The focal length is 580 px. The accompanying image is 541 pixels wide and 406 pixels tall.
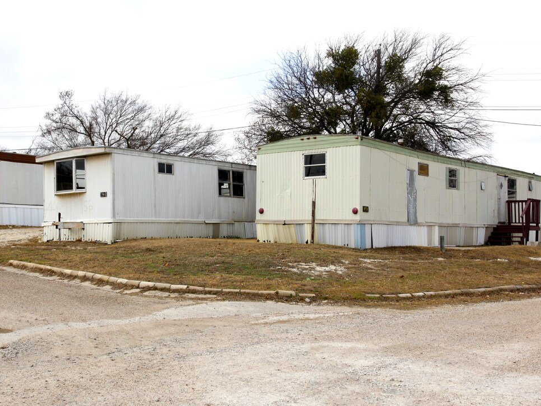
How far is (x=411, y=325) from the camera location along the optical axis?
761 centimetres

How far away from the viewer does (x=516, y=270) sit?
14335 mm

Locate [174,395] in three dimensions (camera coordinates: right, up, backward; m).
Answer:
(-0.73, -1.47, -4.40)

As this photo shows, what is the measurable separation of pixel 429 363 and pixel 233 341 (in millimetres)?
2127

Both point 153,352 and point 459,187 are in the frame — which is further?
point 459,187

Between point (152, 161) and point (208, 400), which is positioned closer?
point (208, 400)

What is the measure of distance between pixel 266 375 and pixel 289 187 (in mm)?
12785

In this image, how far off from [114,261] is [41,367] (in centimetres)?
775

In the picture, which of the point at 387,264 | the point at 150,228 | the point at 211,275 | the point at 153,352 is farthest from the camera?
the point at 150,228

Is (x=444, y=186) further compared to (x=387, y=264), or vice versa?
(x=444, y=186)

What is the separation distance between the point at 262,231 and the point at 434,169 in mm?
6240

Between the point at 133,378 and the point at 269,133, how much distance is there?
2723cm

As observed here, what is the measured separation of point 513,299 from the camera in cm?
1085

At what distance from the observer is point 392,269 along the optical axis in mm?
12804

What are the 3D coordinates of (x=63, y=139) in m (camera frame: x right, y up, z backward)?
(-14.81, 4.55, -40.79)

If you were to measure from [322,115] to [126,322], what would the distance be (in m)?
24.6

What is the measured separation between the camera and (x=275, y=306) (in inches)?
357

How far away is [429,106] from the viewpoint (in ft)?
100

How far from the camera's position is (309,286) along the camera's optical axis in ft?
34.4

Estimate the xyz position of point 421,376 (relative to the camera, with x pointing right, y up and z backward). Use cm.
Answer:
(129, -149, -504)

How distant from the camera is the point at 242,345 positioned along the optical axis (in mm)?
6262

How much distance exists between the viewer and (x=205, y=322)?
768 cm

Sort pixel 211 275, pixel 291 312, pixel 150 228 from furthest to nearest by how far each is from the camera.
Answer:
pixel 150 228, pixel 211 275, pixel 291 312
